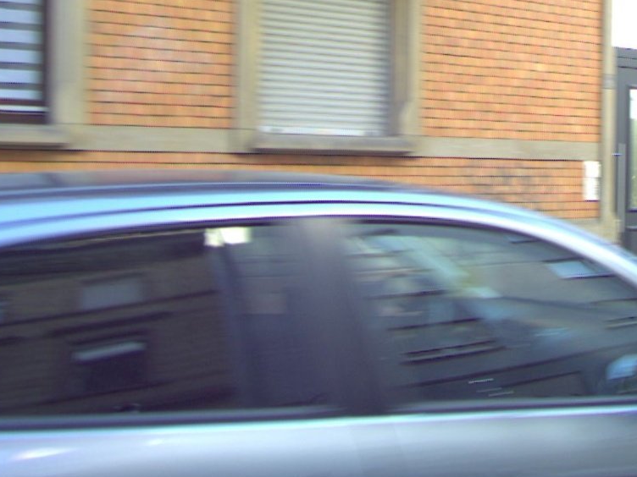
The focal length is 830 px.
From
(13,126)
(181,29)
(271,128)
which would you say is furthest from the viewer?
(271,128)

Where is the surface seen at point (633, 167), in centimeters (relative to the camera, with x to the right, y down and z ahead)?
(314, -68, 797)

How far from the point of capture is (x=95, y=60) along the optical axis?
18.4 feet

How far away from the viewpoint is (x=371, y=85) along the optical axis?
6572 millimetres

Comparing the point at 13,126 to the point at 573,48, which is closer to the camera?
the point at 13,126

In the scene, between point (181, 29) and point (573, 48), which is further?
point (573, 48)

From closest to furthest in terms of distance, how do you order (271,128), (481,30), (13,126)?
(13,126) → (271,128) → (481,30)

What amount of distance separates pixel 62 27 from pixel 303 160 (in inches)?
72.1

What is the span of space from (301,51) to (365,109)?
670mm

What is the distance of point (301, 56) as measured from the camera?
632cm

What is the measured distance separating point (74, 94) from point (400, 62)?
2385 millimetres

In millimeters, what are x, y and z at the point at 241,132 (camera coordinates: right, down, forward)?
(-529, -728, 6011)

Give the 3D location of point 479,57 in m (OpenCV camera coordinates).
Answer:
(1.32, -1.43, 6.69)

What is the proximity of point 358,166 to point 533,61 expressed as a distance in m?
1.86

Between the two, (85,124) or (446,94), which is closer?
(85,124)

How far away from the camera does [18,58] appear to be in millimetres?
5716

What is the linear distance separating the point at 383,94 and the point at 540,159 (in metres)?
1.57

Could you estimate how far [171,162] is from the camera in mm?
5851

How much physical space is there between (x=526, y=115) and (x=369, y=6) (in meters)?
1.64

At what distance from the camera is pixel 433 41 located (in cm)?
655

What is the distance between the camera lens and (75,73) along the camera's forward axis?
5561 mm

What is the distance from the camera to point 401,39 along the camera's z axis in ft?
21.0

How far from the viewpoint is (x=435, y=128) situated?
6.62 metres
